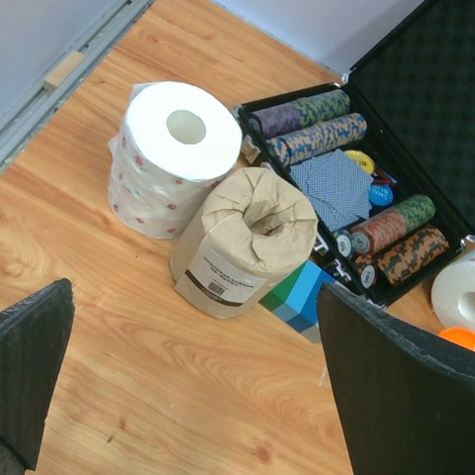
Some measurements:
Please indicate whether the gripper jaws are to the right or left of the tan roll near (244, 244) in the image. left
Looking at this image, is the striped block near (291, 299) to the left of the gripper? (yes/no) no
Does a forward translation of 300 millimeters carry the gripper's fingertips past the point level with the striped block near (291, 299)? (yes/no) yes
